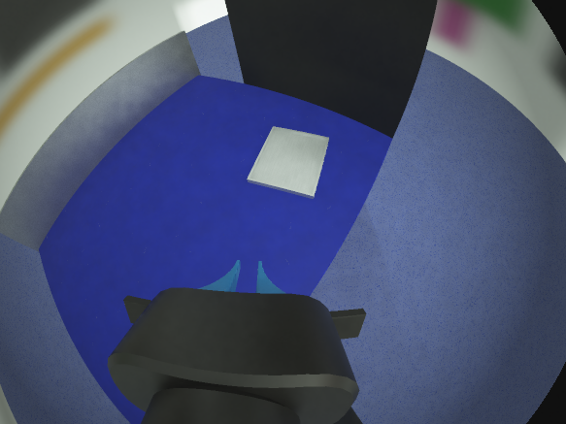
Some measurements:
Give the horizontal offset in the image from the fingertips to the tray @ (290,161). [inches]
right by 2.9 inches
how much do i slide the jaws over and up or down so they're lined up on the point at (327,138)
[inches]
right by 6.7 inches / up by 5.9 inches
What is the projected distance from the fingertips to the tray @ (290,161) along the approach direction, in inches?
roughly 14.1 inches
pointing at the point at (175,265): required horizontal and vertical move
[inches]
left by 6.9 inches / down by 5.0 inches
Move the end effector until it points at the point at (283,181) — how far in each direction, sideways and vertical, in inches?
right by 2.1 inches / up by 1.6 inches
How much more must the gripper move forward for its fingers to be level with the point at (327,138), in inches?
roughly 15.0 inches
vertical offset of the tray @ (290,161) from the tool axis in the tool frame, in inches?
up by 3.4 inches
